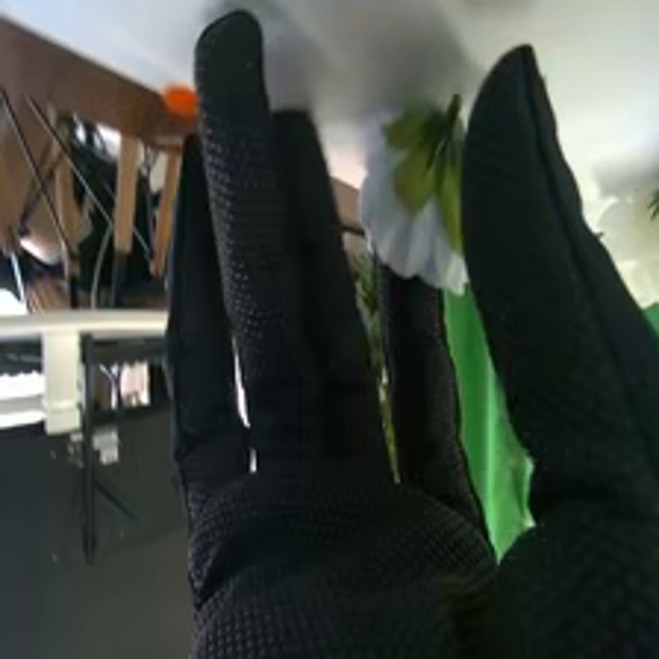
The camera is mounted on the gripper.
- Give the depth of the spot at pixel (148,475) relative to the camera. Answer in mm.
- Somewhere near 685 mm.
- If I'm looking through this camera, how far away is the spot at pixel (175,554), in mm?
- I'd estimate 703 mm.
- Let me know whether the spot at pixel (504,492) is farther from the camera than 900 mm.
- Yes
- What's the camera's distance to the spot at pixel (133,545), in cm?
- The camera is 65.5 cm from the spot at pixel (133,545).
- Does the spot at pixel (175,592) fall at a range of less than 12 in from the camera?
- No
